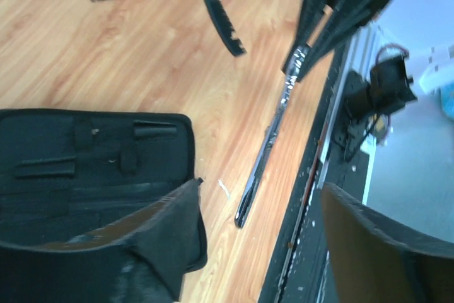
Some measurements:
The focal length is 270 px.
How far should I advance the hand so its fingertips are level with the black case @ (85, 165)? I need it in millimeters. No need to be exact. 112 mm
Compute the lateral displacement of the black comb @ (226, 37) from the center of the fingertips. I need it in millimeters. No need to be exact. left: 63 mm
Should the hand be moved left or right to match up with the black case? left
